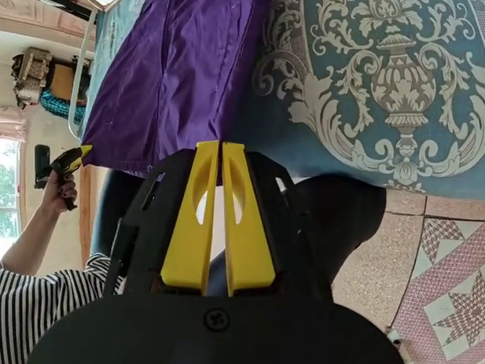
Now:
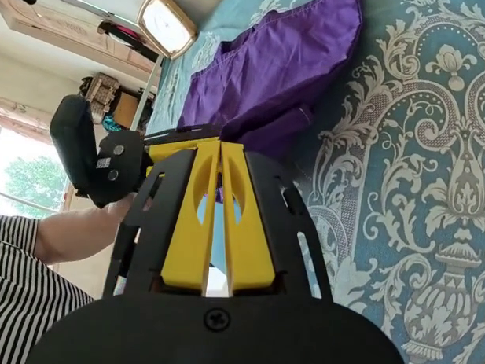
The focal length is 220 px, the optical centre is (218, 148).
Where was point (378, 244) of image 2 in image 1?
[329, 56]
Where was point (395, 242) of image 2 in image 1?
[342, 49]
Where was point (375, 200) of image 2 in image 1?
[316, 29]
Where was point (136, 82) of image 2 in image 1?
[69, 50]
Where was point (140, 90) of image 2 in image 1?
[74, 58]
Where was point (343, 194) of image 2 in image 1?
[290, 36]
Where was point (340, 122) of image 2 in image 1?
out of view
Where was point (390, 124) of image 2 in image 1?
out of view
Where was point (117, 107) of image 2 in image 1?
[53, 80]
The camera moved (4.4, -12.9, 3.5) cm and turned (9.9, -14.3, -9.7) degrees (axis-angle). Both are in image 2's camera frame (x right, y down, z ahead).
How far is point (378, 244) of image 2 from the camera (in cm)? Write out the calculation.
In image 1: (329, 56)
Lens distortion: too large to triangulate
Depth ≈ 15.8 cm
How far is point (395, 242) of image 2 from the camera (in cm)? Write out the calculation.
In image 1: (342, 49)
Lens distortion: too large to triangulate
Depth ≈ 14.5 cm
